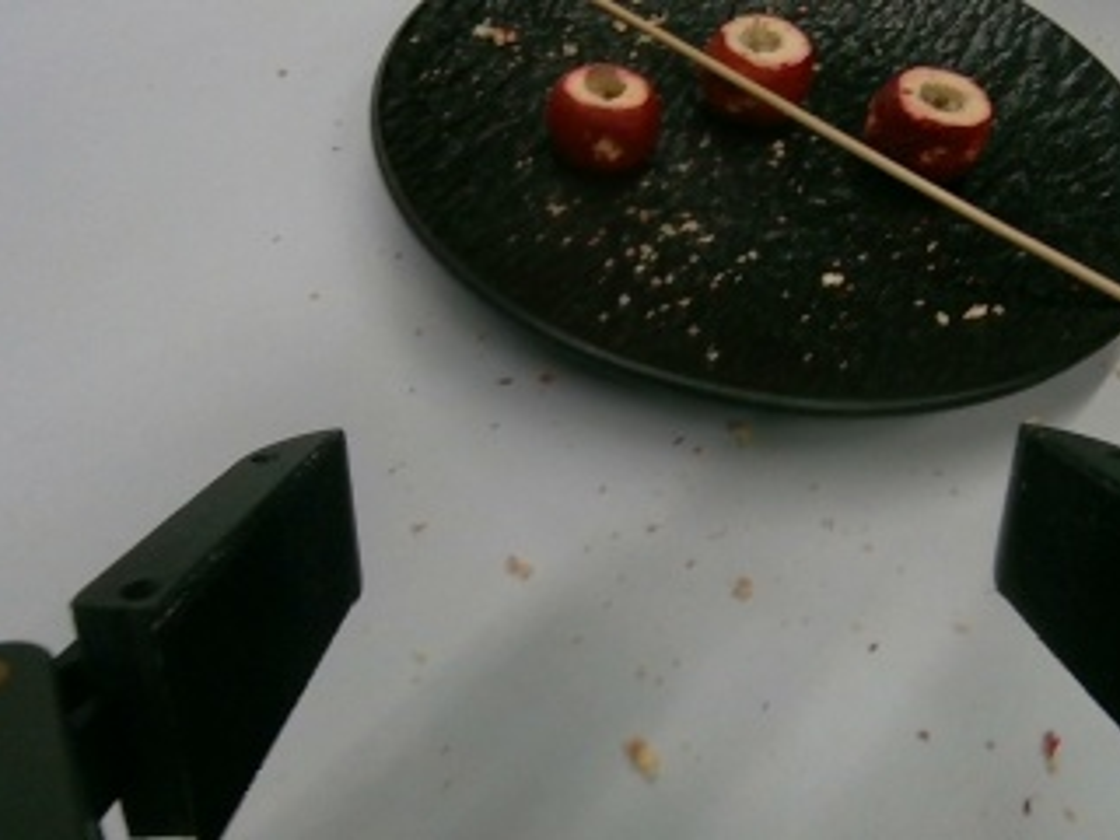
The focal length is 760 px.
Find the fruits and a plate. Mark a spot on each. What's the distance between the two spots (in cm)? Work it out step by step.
Fruits: at (603, 117), depth ≈ 18.9 cm
Plate: at (698, 330), depth ≈ 16.3 cm
Offset across the image ≈ 6.0 cm
Depth offset = 18.9 - 16.3 = 2.6 cm
Total distance = √(offset across the image² + depth offset²) = √(6.0² + 2.6²) = 6.5 cm
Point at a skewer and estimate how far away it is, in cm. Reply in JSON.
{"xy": [1083, 271], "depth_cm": 17.1}
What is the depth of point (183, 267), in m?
0.188
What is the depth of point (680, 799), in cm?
12.7
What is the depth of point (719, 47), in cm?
20.7
